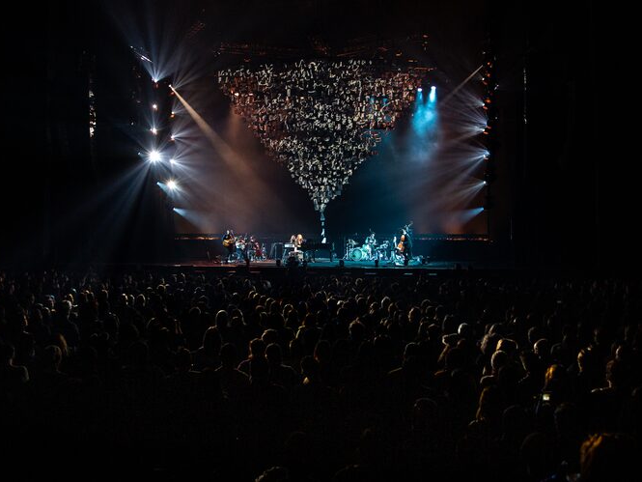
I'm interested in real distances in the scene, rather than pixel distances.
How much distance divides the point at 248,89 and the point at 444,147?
9.37 m

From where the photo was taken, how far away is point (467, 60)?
24.3 metres

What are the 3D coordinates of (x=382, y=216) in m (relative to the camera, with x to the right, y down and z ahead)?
(3.05, -1.19, 28.73)

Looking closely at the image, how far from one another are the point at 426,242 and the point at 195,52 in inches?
523

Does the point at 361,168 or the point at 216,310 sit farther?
the point at 361,168

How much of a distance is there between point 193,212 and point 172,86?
6.30m

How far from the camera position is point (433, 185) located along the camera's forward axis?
27.7 meters

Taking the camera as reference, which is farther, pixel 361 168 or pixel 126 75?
pixel 361 168

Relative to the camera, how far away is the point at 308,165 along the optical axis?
26.9 metres

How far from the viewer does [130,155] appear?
23.9 metres

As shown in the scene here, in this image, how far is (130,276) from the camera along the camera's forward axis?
15368 millimetres

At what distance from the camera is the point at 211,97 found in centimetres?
2851

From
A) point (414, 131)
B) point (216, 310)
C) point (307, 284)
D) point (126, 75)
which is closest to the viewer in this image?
point (216, 310)

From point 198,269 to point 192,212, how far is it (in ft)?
30.6

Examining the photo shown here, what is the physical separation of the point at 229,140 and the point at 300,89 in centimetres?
571

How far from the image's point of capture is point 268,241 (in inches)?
1133

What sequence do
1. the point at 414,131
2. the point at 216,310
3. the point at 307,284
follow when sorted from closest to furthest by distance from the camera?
the point at 216,310 < the point at 307,284 < the point at 414,131

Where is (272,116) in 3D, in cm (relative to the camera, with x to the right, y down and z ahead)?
(-215, -554, 2595)

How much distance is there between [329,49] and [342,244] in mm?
8987

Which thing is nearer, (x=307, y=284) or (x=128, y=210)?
(x=307, y=284)

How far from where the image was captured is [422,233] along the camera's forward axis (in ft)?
91.0

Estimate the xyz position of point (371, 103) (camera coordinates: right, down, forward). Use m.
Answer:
(2.17, -5.91, 25.13)

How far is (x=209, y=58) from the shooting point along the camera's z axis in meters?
26.2
